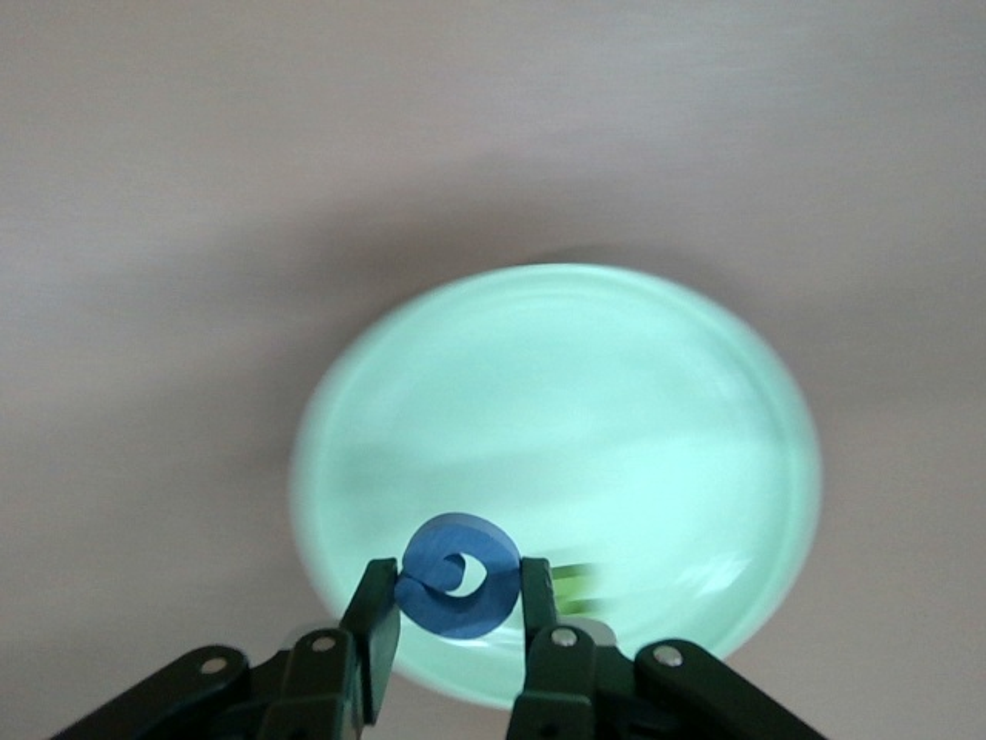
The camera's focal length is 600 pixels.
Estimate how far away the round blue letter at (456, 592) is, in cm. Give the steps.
Actual size ≈ 3.1 cm
Edges: (445, 636), (476, 517)
Size in the image = √((476 − 445)² + (636 − 517)²) = 123 px
Distance = focal length × actual size / size in the image = 600 × 3.1 / 123 = 15.1 cm
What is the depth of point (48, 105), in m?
0.217
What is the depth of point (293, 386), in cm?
24.7
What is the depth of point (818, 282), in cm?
22.8
